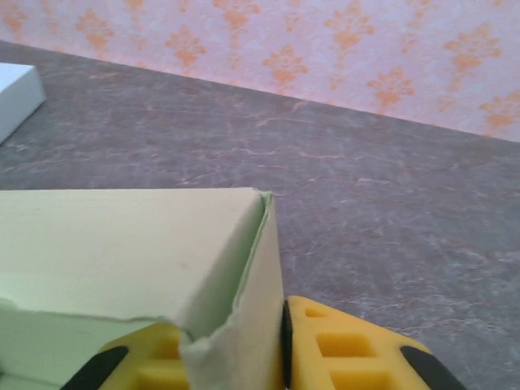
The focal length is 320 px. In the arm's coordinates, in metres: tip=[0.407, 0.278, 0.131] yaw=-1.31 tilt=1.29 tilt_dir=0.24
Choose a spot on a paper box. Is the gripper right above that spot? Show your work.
Paper box: at (100, 263)
Where the gripper would land: (264, 311)
Gap right in the picture ≈ -0.047 m
Gap up in the picture ≈ 0.007 m
Picture right, in the arm's axes = (cos(yaw), sin(yaw)) = (cos(-1.31), sin(-1.31)) = (0.258, -0.966)
Picture up, in the arm's axes = (-sin(yaw), cos(yaw)) = (0.966, 0.258)
Move = gap right × picture right + gap up × picture up = -0.047 × (0.258, -0.966) + 0.007 × (0.966, 0.258) = (-0.005, 0.047) m
New position = tip + move = (0.407, 0.278) + (-0.005, 0.047) = (0.402, 0.325) m
Length of the move = √((-0.005)² + 0.047²) = 0.047 m
Lined up (within 0.02 m)? 0.047 ≥ 0.02, so no
